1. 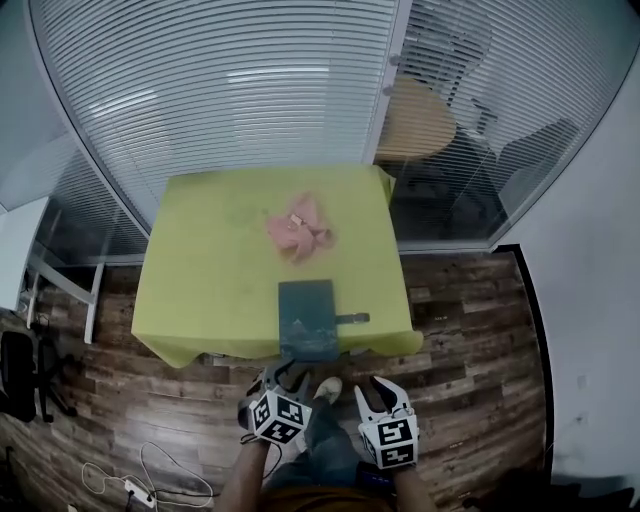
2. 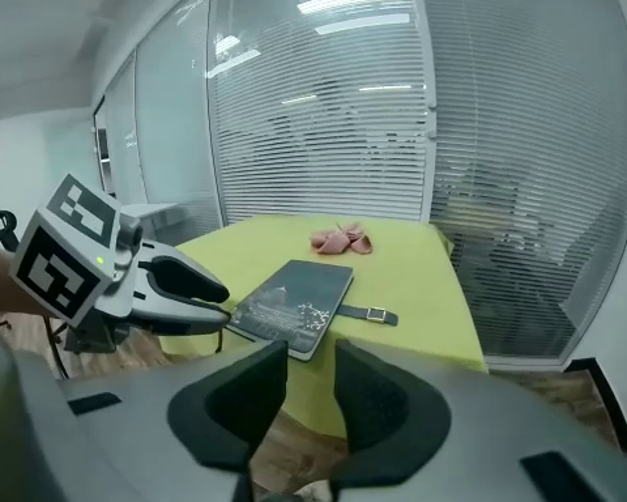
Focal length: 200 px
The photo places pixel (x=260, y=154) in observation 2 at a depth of 85 cm.
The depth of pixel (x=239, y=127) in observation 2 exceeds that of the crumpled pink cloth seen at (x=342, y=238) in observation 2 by 35 cm.
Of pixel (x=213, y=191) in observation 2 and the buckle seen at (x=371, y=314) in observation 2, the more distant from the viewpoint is pixel (x=213, y=191) in observation 2.
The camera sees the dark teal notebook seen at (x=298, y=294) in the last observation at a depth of 31 cm.
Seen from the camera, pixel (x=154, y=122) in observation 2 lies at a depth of 106 cm.
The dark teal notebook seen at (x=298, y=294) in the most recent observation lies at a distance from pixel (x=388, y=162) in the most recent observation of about 60 cm.
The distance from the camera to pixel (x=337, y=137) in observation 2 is 69 cm.
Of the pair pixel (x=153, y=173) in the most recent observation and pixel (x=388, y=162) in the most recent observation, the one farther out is pixel (x=153, y=173) in the most recent observation.
